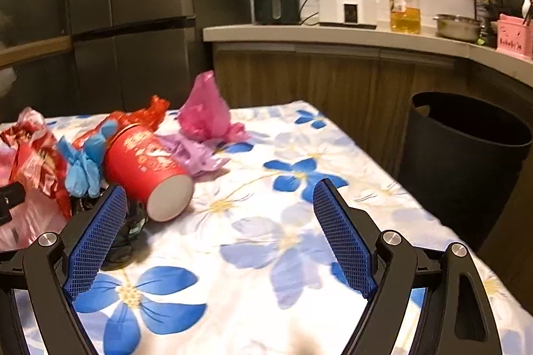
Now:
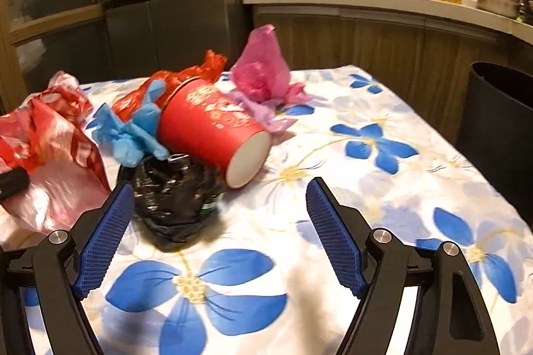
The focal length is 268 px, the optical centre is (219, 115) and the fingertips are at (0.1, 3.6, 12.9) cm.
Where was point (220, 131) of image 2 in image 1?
[144, 174]
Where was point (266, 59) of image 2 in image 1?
[205, 103]
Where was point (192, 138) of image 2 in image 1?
[125, 177]
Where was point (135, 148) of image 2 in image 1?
[83, 180]
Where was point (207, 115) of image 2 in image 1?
[136, 159]
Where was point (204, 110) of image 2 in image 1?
[134, 155]
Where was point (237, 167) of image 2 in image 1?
[156, 204]
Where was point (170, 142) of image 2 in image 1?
[109, 178]
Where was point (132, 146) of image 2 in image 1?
[80, 179]
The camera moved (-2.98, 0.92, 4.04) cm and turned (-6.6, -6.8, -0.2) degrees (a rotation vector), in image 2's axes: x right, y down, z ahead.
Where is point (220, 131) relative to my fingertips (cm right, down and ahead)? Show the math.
Same point in image 1: (144, 174)
Lens distortion: too large to triangulate
Depth ≈ 19.0 cm
Right of the camera = (x − centre x) × depth ÷ focal length = (220 − 219) × 19.0 ÷ 268 = 0.1 cm
Down from the camera = (y − centre y) × depth ÷ focal length = (131 − 115) × 19.0 ÷ 268 = 1.1 cm
From the fingertips = (right, down, depth) − fingertips = (0.1, 1.1, 19.0) − (0.1, 3.6, 12.9) = (0.0, -2.5, 6.1) cm
Would closing now pinch that exact spot? no
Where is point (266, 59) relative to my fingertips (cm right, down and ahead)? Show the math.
Same point in image 1: (205, 103)
Lens distortion: small
Corrected for the turn = (205, 103) rotated by (6.6, 6.8, 0.2) degrees = (237, 72)
Shift in x = 237 − 266 = -29 px
Pixels from centre = 237 − 219 = 18 px
Depth = (focal length × move right − pixels from centre × move ahead) ÷ shift = (268 × (-2.98) − 18 × 4.04) ÷ (-29) = (-798.64 − 72.72) ÷ (-29) = -871.36 ÷ (-29) = 30.0 cm
Right of the camera = (x − centre x) × depth ÷ focal length = (266 − 219) × 30.0 ÷ 268 = 5.3 cm
Down from the camera = (y − centre y) × depth ÷ focal length = (59 − 115) × 30.0 ÷ 268 = -6.3 cm
From the fingertips = (right, down, depth) − fingertips = (5.3, -6.3, 30.0) − (0.1, 3.6, 12.9) = (5.2, -9.9, 17.1) cm
Would closing now pinch that exact spot? no
